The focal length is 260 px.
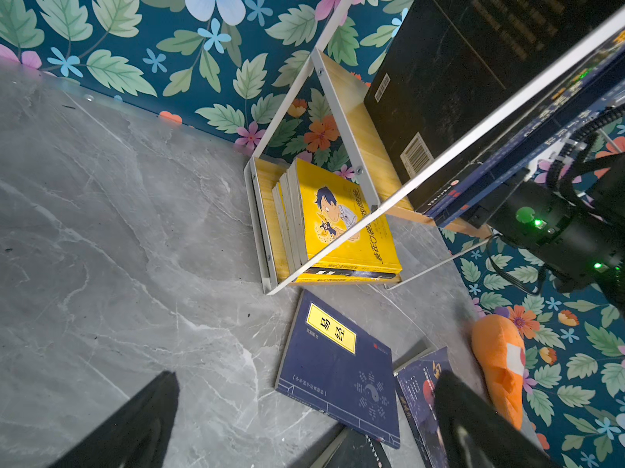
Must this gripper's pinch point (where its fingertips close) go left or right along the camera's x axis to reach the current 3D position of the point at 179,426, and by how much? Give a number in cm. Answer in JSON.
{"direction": "left", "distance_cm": 11.8}

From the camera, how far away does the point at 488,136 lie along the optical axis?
7.46 inches

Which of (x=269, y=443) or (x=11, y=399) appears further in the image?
(x=269, y=443)

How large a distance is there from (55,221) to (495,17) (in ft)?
1.303

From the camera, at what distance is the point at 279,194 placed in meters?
0.386

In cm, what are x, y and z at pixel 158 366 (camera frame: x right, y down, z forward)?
(-14.7, 11.8, 24.5)

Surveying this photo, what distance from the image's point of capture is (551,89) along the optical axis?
0.511 ft

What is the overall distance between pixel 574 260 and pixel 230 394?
1.182ft

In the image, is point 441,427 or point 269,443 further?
point 269,443

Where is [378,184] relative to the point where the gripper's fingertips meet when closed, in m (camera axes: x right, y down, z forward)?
(0.060, -0.092, 0.137)

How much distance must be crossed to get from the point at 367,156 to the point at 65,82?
1.295ft

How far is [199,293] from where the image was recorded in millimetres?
301

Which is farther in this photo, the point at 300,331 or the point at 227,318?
the point at 300,331

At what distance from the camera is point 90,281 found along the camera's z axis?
0.243m

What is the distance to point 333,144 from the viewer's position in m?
0.552

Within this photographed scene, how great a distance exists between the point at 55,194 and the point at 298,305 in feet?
0.965

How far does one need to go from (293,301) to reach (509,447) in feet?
1.083

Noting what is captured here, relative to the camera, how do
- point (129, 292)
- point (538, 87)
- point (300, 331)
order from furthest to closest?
point (300, 331), point (129, 292), point (538, 87)

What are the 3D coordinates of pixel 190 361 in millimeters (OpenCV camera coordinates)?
(-125, 122, 263)

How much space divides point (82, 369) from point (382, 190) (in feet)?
0.948

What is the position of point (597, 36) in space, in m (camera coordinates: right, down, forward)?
(0.132, -0.085, 0.125)

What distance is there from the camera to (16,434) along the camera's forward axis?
0.177 m

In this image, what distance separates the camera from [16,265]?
0.712 feet

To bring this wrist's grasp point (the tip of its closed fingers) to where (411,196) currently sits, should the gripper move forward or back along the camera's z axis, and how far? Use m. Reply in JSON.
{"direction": "forward", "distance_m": 0.161}

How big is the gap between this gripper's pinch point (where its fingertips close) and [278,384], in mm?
235

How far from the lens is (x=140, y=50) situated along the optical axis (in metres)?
0.335

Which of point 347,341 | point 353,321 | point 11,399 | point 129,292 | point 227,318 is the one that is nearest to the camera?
point 11,399
